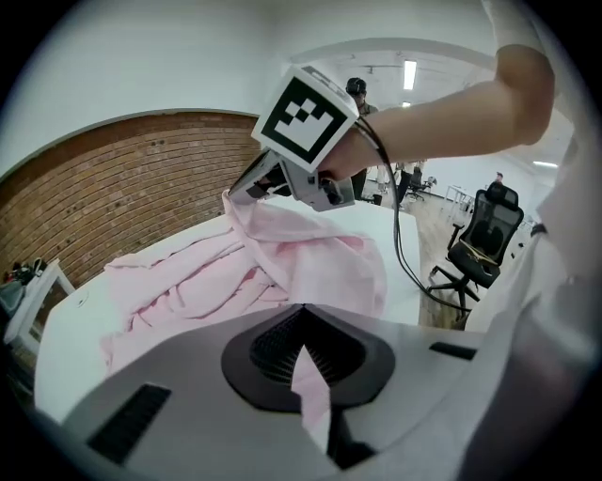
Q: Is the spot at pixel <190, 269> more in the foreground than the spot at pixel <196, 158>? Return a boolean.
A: True
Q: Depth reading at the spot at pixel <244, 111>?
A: About 104.7 cm
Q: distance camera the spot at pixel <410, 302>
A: About 18.1 cm
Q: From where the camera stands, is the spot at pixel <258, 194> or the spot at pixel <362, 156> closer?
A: The spot at pixel <362, 156>
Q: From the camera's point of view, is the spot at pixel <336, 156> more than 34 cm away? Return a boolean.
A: False
